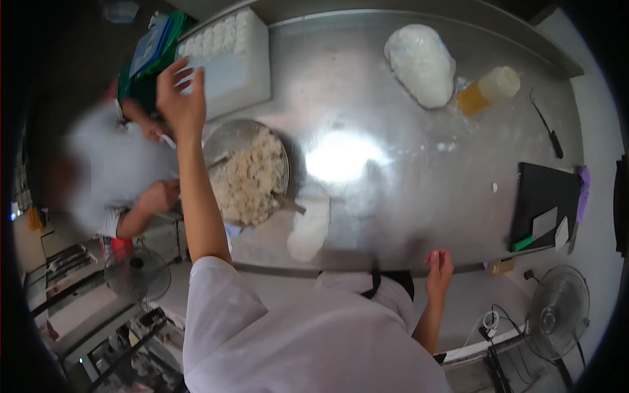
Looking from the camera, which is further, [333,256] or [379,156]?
[333,256]

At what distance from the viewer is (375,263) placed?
1.976 feet

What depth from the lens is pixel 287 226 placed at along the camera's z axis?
1.954 ft

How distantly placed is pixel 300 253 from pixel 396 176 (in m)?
0.359

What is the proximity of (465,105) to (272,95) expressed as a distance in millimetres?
558

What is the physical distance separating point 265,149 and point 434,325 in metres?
0.592

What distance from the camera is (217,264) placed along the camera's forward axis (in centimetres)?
29.5

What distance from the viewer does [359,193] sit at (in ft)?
1.777

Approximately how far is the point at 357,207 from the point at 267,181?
0.252 meters

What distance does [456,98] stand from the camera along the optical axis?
0.412 m

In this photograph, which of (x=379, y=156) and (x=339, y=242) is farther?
(x=339, y=242)

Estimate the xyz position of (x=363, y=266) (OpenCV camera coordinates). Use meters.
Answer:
(0.127, 0.190, 0.603)

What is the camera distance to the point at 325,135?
0.523 meters

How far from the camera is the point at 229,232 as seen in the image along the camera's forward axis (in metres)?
0.629

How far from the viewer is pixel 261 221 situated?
0.514m

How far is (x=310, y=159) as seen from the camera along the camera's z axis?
545 mm

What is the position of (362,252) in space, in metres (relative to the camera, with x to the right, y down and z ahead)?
(0.120, 0.141, 0.589)

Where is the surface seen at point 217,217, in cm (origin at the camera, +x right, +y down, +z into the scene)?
(-19.0, 2.1, 32.9)

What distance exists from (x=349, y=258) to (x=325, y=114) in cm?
42.4

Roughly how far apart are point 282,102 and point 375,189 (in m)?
0.362
